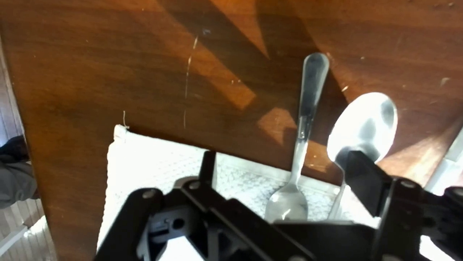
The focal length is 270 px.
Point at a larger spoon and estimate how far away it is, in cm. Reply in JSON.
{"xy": [363, 124], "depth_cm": 14.7}
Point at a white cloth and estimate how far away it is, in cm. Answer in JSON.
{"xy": [152, 156], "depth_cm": 18.9}
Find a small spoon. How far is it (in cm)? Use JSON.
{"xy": [303, 134], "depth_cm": 16.9}
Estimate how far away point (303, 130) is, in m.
0.168
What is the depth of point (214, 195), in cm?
10.9
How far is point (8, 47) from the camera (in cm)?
17.3
